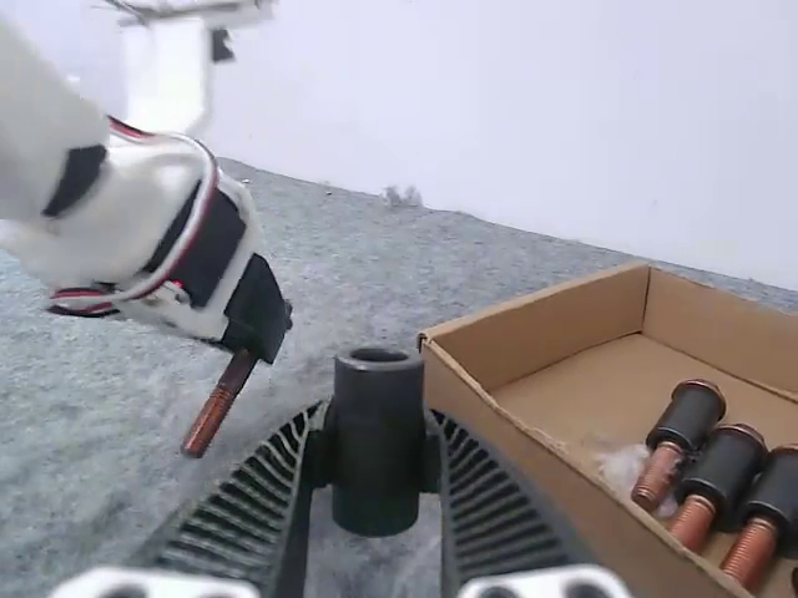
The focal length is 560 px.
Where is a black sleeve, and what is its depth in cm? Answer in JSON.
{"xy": [375, 455], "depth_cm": 11.5}
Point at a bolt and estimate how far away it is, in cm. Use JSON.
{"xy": [221, 404], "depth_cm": 21.7}
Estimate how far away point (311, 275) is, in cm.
41.1
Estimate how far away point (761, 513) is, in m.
0.192
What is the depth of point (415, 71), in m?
0.540
